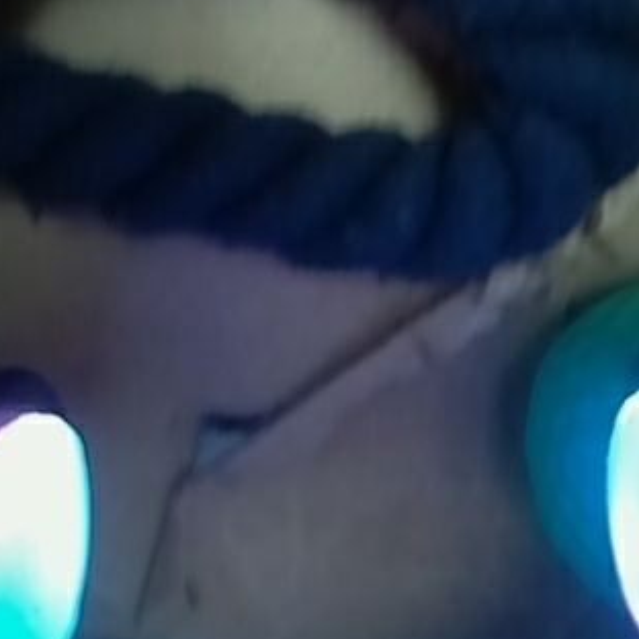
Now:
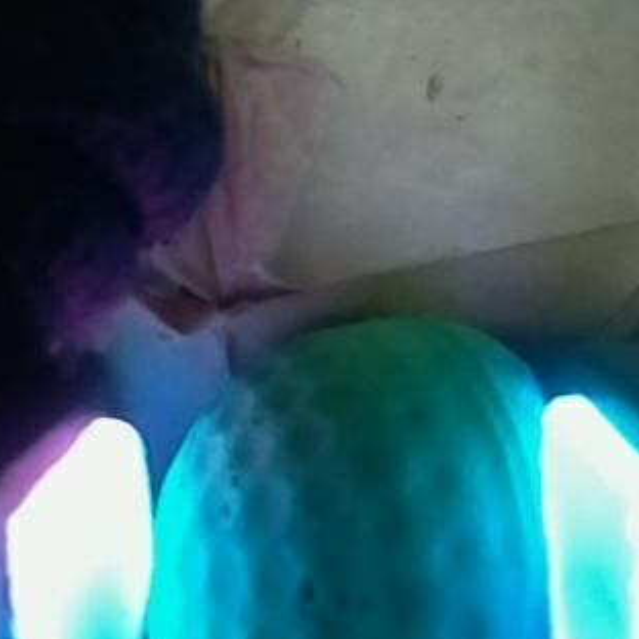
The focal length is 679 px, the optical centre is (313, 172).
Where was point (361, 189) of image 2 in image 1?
out of view
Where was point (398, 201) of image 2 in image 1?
out of view
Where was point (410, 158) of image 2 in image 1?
out of view
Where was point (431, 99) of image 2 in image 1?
out of view
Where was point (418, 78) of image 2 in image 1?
out of view
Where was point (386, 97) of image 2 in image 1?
out of view
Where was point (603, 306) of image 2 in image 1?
out of view
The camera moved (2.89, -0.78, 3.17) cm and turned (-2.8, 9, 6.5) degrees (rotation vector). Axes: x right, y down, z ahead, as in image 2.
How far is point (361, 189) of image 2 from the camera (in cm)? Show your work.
Match in image 1: out of view, so can't triangulate
Estimated depth ≈ 6.3 cm
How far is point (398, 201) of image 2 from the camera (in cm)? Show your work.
Match in image 1: out of view, so can't triangulate
Estimated depth ≈ 6.4 cm
